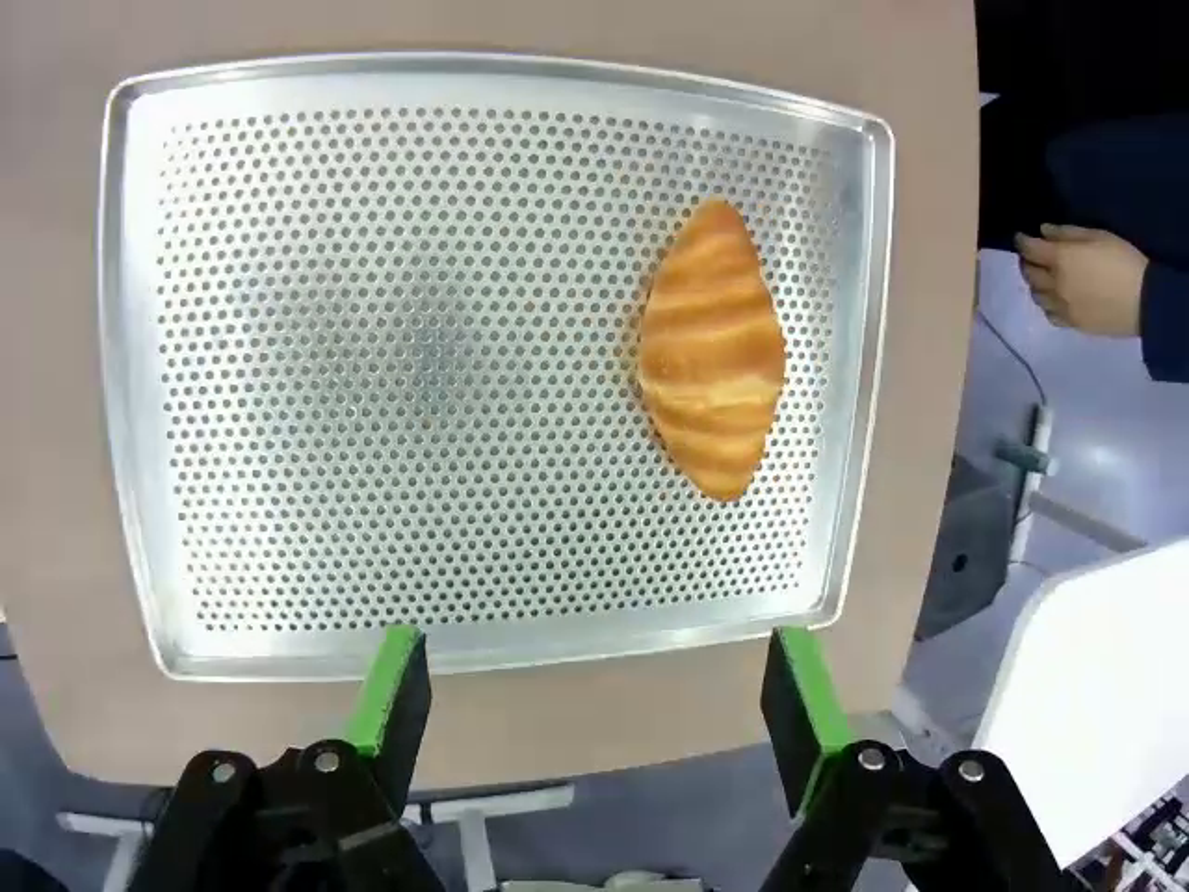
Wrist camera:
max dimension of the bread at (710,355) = 14.5 cm
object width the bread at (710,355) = 6.9 cm
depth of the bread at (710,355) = 29.3 cm
